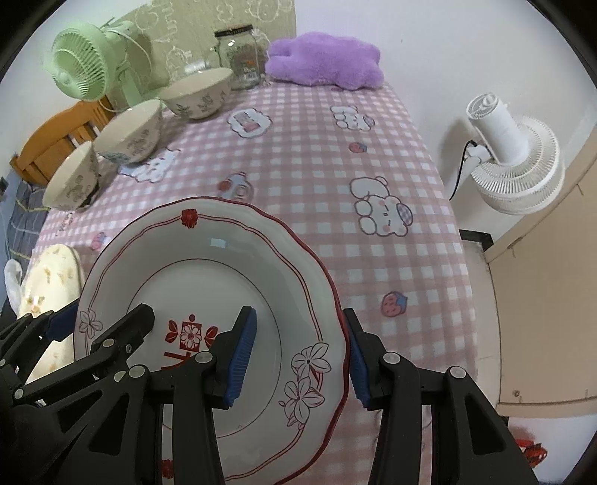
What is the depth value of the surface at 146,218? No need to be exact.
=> 0.13 m.
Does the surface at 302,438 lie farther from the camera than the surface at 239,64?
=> No.
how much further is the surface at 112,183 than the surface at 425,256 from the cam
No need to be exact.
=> 0.07 m.
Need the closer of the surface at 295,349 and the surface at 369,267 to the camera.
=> The surface at 295,349.
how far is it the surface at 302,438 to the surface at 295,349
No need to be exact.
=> 0.05 m.
